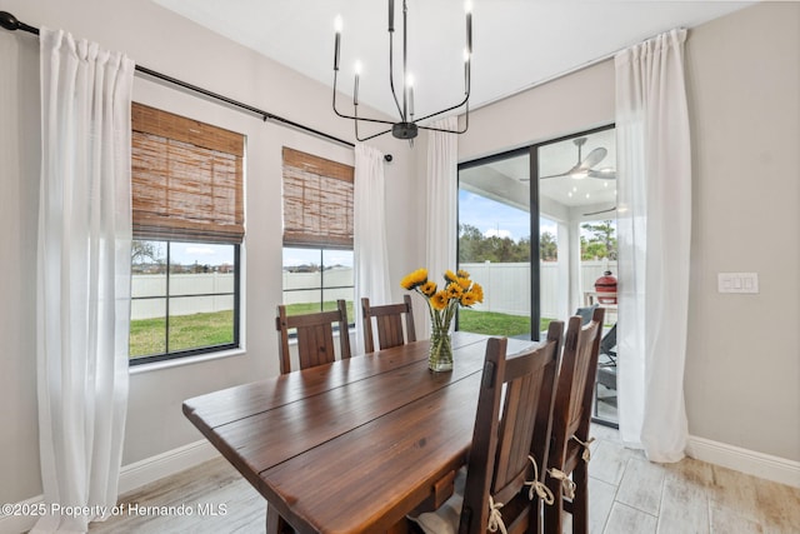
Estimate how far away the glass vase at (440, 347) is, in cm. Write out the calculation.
Edges: (440, 328), (440, 372)
Actual size ≈ 22.5 cm
Size in the image = 372 - 328 = 44 px
Focal length ≈ 330 px
Distance = focal length * actual size / size in the image = 330 * 22.5 / 44 = 168.8 cm
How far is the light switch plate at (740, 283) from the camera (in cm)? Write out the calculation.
Edges: (717, 282), (758, 282)
Actual size ≈ 25.9 cm
Size in the image = 758 - 717 = 41 px
Distance = focal length * actual size / size in the image = 330 * 25.9 / 41 = 208.5 cm
